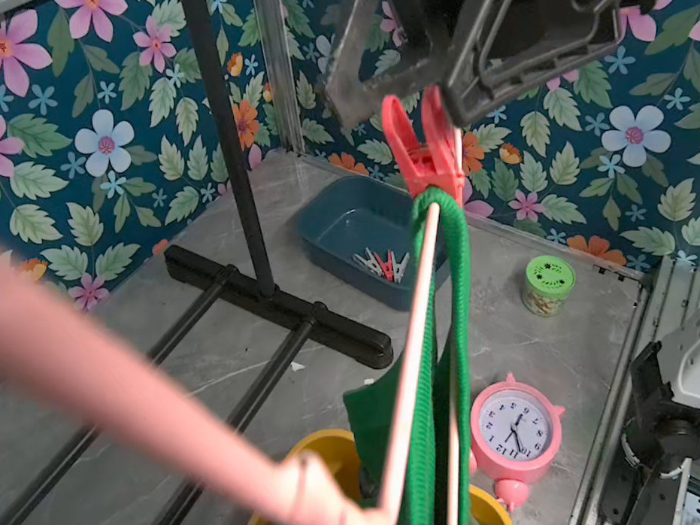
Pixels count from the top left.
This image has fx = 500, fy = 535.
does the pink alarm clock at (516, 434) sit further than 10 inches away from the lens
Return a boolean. True
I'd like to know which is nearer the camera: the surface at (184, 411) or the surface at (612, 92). The nearer one is the surface at (184, 411).
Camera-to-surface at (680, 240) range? Roughly 28.8 inches.
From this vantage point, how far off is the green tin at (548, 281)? It's roughly 27.1 inches from the lens.
